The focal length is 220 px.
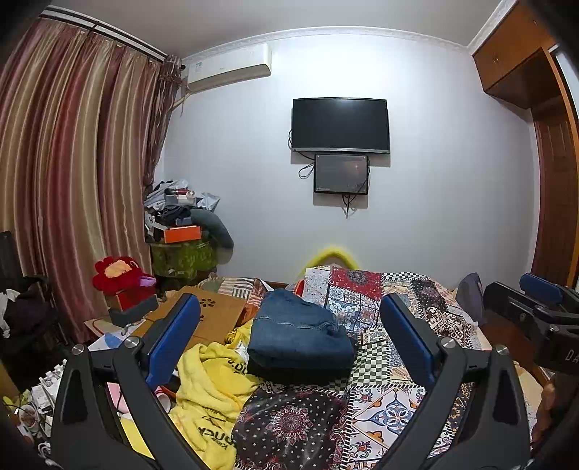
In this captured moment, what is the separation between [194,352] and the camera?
0.520 m

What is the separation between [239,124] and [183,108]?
733 millimetres

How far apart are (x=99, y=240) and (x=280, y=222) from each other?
143.7 centimetres

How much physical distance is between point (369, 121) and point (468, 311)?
63.73 inches

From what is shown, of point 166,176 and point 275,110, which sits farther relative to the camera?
point 166,176

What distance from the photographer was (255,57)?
56.07 inches

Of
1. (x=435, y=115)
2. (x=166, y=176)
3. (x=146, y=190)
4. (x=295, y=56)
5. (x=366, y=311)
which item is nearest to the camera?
(x=366, y=311)

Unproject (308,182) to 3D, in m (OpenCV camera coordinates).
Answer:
(0.140, -0.382, 1.650)

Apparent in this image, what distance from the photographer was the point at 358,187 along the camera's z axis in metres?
1.495

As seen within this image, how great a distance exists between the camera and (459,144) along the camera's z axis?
129.7cm

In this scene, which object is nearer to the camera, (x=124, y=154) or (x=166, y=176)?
(x=124, y=154)

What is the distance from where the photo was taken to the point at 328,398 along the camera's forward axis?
402 millimetres

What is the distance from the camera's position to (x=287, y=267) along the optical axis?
1.796 m

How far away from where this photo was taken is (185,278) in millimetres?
1526

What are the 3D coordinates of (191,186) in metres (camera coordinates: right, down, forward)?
(-0.915, -0.436, 1.898)

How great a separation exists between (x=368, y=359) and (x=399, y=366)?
0.090m

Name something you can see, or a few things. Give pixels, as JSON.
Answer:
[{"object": "curtain", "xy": [72, 163]}]

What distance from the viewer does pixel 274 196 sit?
1.730 meters
